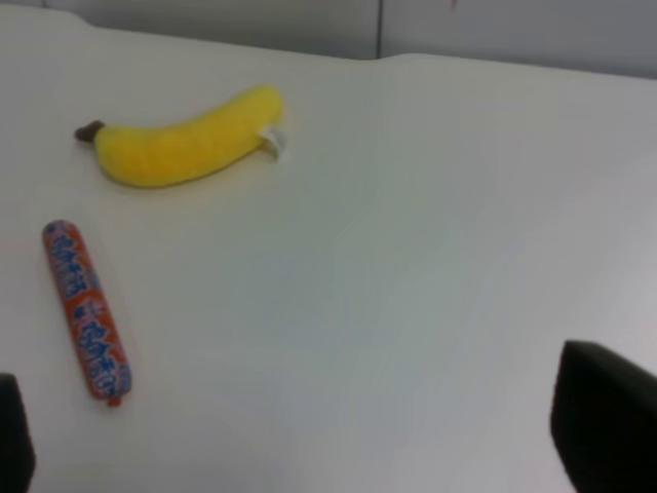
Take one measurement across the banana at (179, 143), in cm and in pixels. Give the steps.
True size ~ 17.0 cm
Endpoints: (97, 162), (282, 120)
Size in pixels = sqrt((282 - 97)**2 + (162 - 120)**2) = 190 px
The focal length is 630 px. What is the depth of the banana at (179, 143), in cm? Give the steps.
Depth = focal length * true size / size in pixels = 630 * 17.0 / 190 = 56.4 cm
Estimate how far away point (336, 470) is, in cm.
38.6
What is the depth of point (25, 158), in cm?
56.9
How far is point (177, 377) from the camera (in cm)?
42.8
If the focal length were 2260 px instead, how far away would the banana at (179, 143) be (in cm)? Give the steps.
Depth = focal length * true size / size in pixels = 2260 * 17.0 / 190 = 202.2 cm
